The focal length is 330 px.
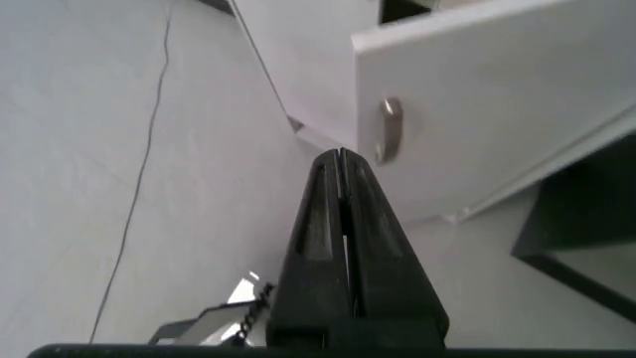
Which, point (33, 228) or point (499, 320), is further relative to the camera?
point (33, 228)

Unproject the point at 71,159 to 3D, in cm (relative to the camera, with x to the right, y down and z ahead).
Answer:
(-96.8, -7.0, 128.2)

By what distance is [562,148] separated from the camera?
42.9 centimetres

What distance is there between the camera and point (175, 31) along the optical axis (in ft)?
4.420

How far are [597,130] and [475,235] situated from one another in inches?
25.40

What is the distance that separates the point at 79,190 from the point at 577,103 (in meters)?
1.486

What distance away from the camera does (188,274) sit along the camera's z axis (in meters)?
1.067

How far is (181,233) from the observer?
43.66 inches

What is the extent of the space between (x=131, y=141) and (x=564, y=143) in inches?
52.15

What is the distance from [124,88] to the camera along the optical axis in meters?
1.323

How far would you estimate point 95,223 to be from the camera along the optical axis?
3.881 feet

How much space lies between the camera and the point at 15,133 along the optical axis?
1372 millimetres

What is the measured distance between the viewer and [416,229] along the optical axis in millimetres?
987

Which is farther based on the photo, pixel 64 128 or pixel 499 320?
pixel 64 128

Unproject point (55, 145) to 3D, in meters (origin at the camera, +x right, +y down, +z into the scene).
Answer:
(-1.059, -0.128, 1.316)

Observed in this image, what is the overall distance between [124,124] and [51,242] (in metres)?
0.508

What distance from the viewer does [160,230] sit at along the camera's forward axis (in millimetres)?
1126

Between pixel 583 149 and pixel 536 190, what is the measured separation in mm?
638

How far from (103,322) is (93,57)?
3.570 ft

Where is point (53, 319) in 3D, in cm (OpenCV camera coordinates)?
(-90.7, 49.3, 111.8)

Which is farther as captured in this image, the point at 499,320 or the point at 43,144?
the point at 43,144
